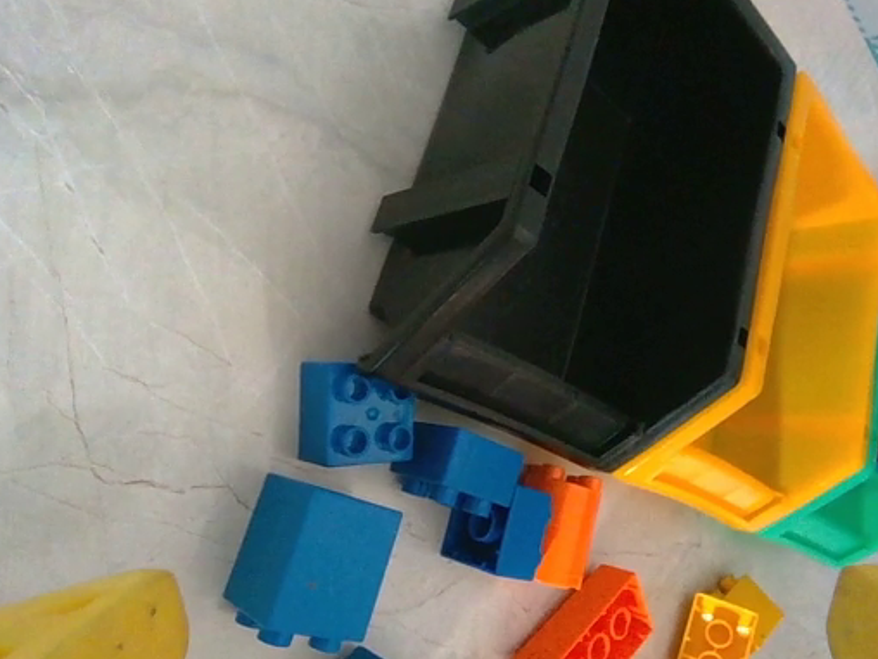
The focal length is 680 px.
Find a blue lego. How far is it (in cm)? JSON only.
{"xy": [308, 573], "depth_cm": 18.4}
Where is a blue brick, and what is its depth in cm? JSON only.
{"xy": [355, 414], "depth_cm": 20.9}
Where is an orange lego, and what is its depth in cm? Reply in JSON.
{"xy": [597, 630], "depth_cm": 28.7}
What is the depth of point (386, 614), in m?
0.236
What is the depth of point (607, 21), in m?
0.273
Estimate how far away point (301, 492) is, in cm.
19.0
